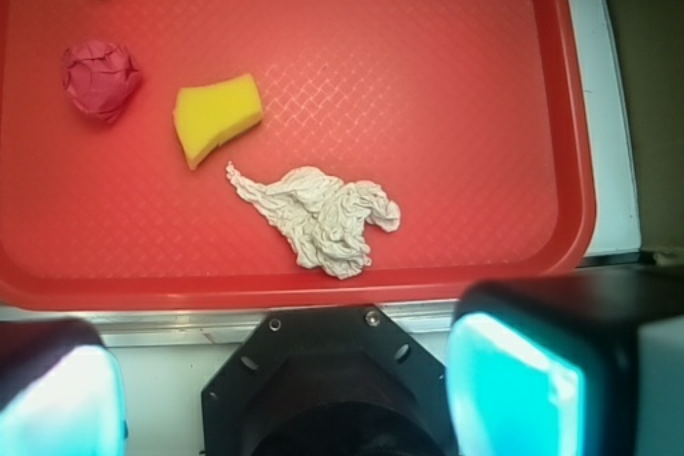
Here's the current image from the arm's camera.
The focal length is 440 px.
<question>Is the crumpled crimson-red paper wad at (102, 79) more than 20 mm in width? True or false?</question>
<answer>True</answer>
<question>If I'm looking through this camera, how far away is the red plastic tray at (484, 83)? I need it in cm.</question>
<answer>29.8 cm</answer>
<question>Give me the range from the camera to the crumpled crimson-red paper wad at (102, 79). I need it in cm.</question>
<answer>25.8 cm</answer>
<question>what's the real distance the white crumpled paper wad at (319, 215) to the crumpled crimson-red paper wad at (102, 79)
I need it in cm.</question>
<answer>15.3 cm</answer>
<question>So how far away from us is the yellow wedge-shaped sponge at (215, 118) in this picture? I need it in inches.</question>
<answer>10.3 in</answer>
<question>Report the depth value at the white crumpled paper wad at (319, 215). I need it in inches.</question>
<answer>10.5 in</answer>
